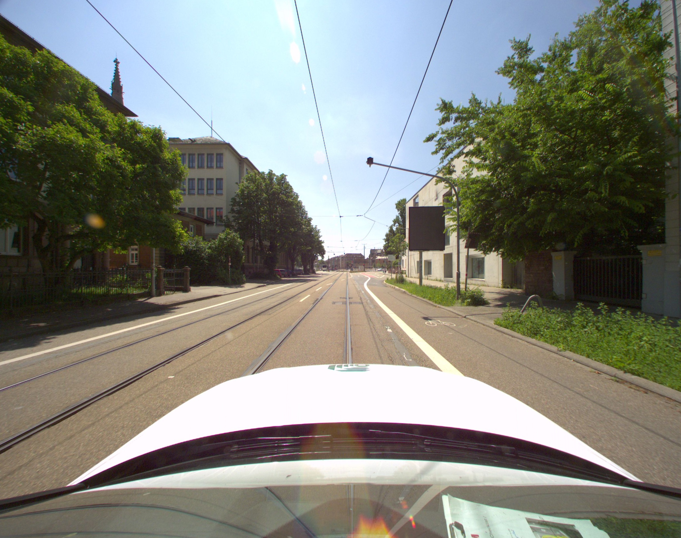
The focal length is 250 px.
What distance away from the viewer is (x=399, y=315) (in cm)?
845

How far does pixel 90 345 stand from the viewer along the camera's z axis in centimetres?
548

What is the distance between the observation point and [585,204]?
7259 millimetres

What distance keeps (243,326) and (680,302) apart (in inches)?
450

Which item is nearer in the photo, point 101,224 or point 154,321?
point 154,321

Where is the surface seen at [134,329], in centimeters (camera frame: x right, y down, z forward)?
(-583, 168, 707)

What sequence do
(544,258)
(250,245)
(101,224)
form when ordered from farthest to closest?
(250,245) > (544,258) > (101,224)

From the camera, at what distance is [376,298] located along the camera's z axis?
13.7 m

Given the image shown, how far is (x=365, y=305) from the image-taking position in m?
11.0

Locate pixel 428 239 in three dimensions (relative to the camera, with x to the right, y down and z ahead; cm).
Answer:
(582, -193, 1793)

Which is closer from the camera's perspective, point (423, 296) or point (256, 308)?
point (256, 308)

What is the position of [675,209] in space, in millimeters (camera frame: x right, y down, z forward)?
(8929, -1540, 6900)

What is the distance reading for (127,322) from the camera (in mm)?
8145

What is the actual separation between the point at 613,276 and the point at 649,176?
5.95 m

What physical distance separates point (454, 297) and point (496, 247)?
11.8 feet

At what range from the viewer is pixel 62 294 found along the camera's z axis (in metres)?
11.7

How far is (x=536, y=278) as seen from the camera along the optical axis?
12119 mm

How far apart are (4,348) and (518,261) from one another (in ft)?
72.7

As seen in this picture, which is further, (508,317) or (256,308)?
(256,308)

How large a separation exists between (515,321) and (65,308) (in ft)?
51.4

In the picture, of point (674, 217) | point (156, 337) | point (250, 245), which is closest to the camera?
point (156, 337)

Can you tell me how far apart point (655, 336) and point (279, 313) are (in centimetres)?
880

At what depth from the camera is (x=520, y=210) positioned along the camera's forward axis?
30.9 feet
